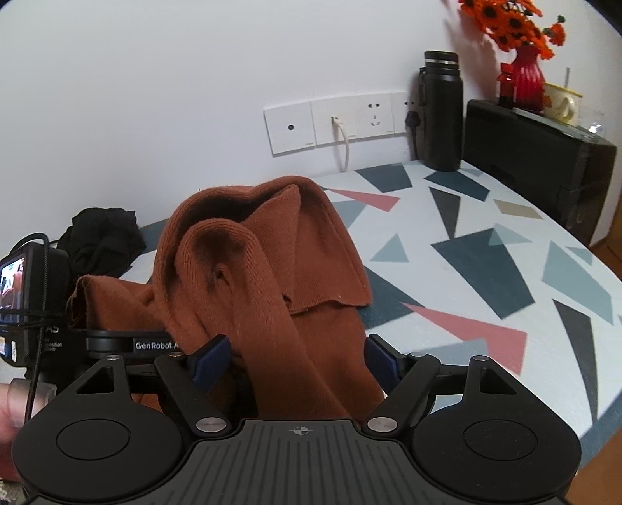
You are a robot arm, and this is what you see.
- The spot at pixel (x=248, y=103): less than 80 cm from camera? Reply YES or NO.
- YES
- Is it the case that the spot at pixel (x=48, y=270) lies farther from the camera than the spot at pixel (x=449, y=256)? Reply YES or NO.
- NO
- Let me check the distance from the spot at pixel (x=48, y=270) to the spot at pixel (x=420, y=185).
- About 54.8 cm.
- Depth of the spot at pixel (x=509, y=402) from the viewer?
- Looks like 5.4 cm.
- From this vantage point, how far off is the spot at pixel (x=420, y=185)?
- It's about 49.0 cm away.
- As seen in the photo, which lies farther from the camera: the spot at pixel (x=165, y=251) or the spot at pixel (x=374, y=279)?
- The spot at pixel (x=374, y=279) is further.
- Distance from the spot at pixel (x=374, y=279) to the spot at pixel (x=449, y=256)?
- Around 10.7 cm.
